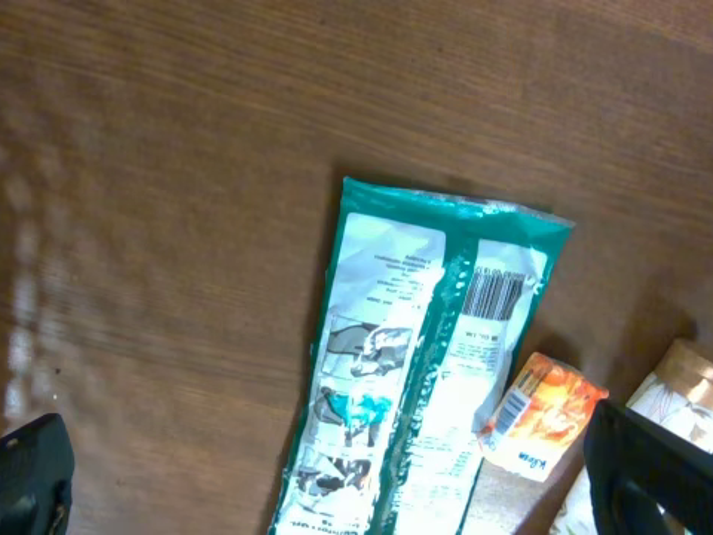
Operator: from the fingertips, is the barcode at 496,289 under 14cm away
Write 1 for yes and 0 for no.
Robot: 0
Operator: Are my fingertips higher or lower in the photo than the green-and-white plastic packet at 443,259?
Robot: lower
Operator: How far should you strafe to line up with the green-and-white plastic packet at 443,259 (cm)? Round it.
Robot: right by 7
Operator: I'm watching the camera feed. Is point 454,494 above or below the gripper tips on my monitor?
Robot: below
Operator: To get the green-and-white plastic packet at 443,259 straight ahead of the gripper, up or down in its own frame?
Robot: down
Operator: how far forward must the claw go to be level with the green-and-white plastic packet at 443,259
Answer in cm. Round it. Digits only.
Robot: 18
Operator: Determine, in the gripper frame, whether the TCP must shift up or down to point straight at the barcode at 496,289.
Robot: down
